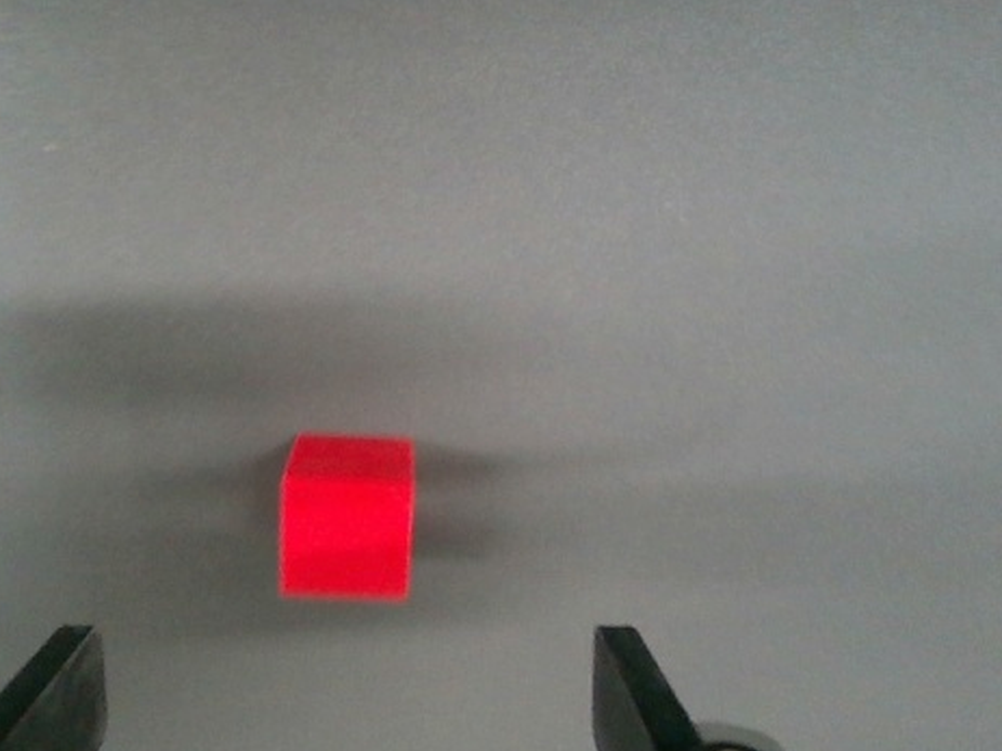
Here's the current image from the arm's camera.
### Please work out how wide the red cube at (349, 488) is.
Roughly 1.4 inches.

